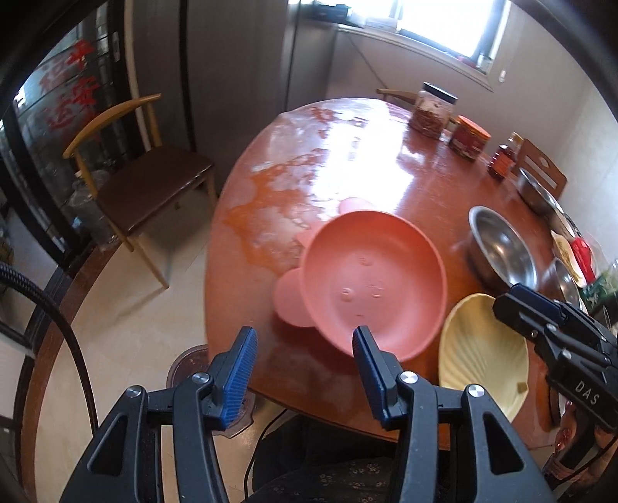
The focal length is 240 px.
Camera distance of the point at (235,279)? 20.2 cm
farther from camera: the point at (469,327) than the point at (372,426)? Return a boolean. True
Tell me how far into the scene the point at (352,379) sits, measured from the camera. 17.0 cm
What is the depth value of the point at (273,467)? 35.1 cm
Can you tell if the point at (481,267) is more than 60 cm away from the camera? Return a boolean. False
